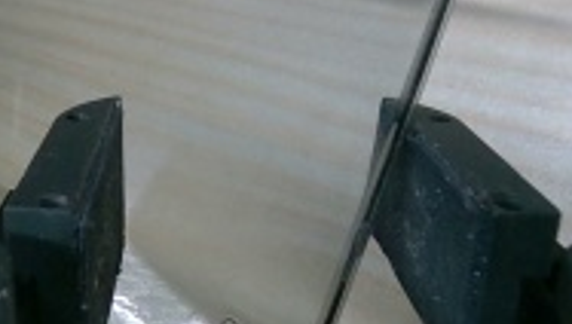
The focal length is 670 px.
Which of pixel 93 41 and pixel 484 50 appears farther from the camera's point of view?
pixel 93 41

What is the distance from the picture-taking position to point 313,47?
15.8 centimetres

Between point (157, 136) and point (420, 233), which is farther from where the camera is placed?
point (157, 136)

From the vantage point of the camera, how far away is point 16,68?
7.52 inches

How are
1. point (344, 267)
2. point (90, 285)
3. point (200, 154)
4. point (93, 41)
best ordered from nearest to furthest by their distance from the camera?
point (90, 285) → point (344, 267) → point (200, 154) → point (93, 41)

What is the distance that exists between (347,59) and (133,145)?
2.26 inches

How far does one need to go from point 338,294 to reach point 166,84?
0.070m

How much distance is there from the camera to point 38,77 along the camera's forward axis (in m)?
0.187

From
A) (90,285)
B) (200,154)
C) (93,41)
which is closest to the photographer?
(90,285)

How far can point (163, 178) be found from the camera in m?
0.160

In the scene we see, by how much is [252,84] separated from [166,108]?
2.4cm

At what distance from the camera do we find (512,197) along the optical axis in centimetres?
7.6

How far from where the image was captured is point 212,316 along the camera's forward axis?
0.144 metres

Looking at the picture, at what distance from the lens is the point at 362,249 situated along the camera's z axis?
138mm

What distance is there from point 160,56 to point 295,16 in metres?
0.038

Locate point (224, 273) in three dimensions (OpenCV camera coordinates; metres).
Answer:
(-0.014, 0.024, 0.147)

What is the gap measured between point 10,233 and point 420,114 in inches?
2.25

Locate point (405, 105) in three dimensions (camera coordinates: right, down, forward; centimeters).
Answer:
(2.4, -1.2, 14.2)

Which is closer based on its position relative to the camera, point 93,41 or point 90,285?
point 90,285

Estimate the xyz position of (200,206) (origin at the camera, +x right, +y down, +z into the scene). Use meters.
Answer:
(-0.020, 0.010, 0.154)

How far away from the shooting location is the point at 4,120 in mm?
185

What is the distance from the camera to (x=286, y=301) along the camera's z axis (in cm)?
14.0

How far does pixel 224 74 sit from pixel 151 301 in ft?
0.187
